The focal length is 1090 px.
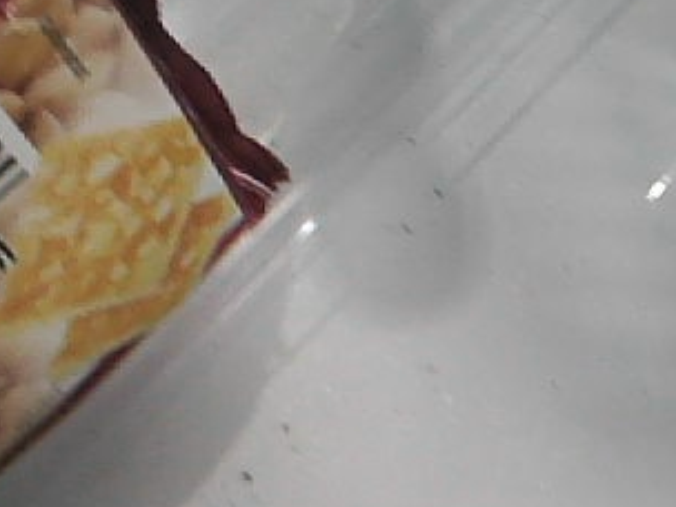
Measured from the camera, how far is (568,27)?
1.209 ft

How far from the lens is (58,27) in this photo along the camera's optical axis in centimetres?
24.4

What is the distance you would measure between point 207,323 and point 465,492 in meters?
0.09

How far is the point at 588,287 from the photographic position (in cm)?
33.7

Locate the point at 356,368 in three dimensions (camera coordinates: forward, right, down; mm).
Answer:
(332, 6, 34)

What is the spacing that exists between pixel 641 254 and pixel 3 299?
0.19 metres

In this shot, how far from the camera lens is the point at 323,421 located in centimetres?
32.7

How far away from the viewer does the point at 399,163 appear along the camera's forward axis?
0.35 metres

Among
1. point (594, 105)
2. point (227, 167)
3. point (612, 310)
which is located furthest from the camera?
point (594, 105)

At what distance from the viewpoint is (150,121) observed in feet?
0.91

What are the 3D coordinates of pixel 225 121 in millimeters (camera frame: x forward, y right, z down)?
(306, -32, -37)

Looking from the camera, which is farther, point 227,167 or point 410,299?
point 410,299

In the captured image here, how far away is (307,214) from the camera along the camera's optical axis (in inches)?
13.77

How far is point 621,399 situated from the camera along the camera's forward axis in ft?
1.06

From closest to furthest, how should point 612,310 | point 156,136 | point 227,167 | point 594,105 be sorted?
1. point 156,136
2. point 227,167
3. point 612,310
4. point 594,105

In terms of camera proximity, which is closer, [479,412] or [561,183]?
[479,412]

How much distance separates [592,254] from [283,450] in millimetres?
111

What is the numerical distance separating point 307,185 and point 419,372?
0.230 ft

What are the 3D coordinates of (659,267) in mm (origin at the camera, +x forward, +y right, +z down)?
(337, 99, 4)

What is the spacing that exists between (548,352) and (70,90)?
0.16 meters

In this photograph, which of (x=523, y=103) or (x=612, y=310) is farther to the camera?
(x=523, y=103)

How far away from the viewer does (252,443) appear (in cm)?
32.6

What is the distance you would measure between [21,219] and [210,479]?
0.337ft
